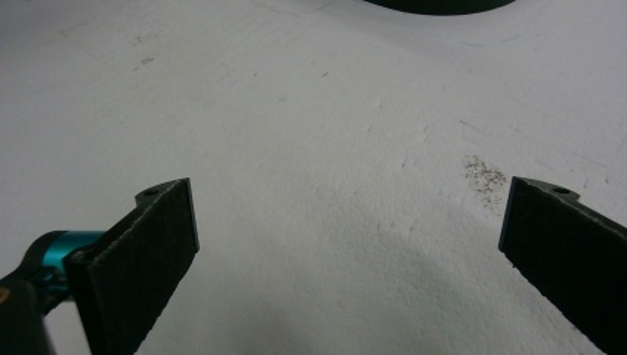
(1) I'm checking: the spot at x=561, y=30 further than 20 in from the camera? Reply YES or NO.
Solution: NO
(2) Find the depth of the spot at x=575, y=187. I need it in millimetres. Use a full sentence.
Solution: Along the camera's viewing axis, the spot at x=575, y=187 is 140 mm out.
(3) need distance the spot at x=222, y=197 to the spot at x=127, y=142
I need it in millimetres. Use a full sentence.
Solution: Measured point to point, the spot at x=222, y=197 and the spot at x=127, y=142 are 72 mm apart.
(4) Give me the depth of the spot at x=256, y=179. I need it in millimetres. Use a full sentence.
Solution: The z-distance from the camera to the spot at x=256, y=179 is 157 mm.
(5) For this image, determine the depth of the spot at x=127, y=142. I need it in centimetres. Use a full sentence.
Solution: The distance between the lens and the spot at x=127, y=142 is 17.8 cm.
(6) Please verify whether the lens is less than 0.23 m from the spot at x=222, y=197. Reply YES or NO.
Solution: YES
